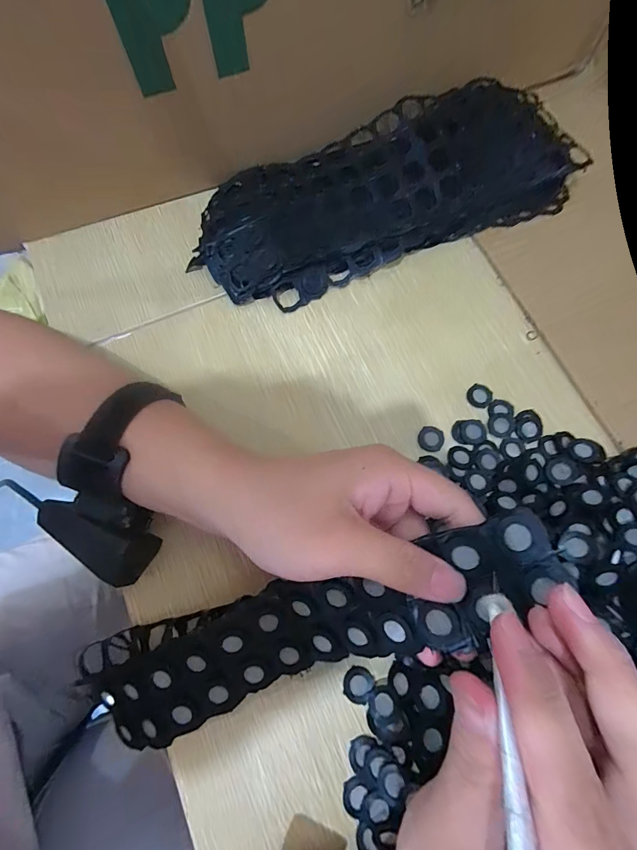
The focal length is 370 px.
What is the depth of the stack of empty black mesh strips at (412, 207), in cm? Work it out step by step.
Edges: (186, 270), (563, 131)
Real span ≈ 34.1 cm
Span in pixels = √((563 - 186)² + (270 - 131)²) = 402 px
Depth = focal length × real span / span in pixels = 370 × 34.1 / 402 = 31.4 cm
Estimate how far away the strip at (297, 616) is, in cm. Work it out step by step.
Edges: (99, 696), (556, 553)
Real span ≈ 25.9 cm
Span in pixels = √((556 - 99)² + (696 - 553)²) = 479 px
Depth = focal length × real span / span in pixels = 370 × 25.9 / 479 = 20.0 cm
